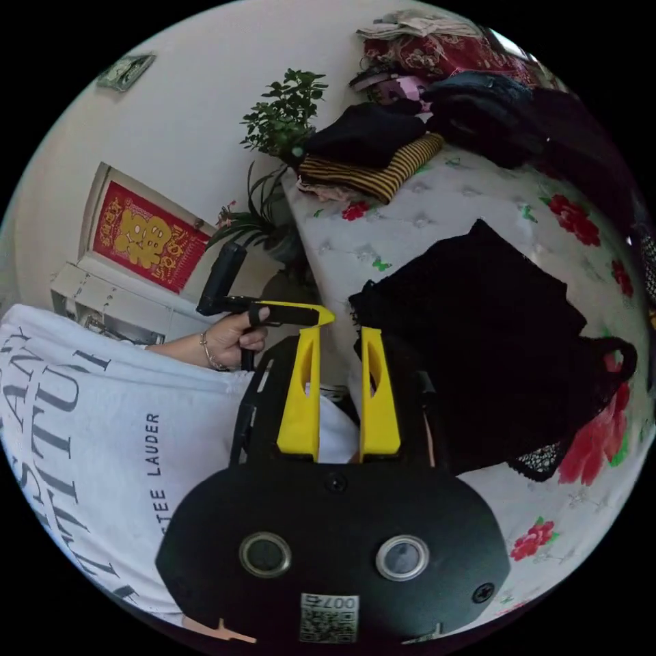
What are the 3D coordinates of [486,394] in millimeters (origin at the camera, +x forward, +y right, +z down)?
(208, 219, 81)

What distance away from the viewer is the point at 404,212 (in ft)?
1.293

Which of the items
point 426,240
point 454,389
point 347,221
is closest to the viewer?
point 454,389

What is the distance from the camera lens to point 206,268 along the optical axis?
1.575m

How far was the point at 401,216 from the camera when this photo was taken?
0.396 metres

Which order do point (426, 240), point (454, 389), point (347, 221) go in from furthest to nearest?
point (347, 221), point (426, 240), point (454, 389)

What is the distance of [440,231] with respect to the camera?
33.2 cm

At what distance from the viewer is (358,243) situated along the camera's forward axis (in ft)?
1.440

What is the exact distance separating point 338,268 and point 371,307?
0.153 metres

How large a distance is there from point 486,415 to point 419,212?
437 millimetres

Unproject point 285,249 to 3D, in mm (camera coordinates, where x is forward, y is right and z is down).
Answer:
(1326, -322, -645)

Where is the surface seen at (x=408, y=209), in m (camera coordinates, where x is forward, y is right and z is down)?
(0.391, 0.194, -0.310)

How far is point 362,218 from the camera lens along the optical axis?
460 mm

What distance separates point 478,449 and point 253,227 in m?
1.602

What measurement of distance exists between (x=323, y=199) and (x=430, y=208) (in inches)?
15.31

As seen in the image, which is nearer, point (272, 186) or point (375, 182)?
point (375, 182)

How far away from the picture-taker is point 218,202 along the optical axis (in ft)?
3.568

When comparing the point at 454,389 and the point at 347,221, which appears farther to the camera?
the point at 347,221

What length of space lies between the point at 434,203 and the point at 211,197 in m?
1.484

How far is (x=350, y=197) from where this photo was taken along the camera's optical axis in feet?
1.688

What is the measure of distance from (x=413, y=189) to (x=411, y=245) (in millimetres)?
211

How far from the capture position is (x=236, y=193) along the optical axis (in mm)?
1073
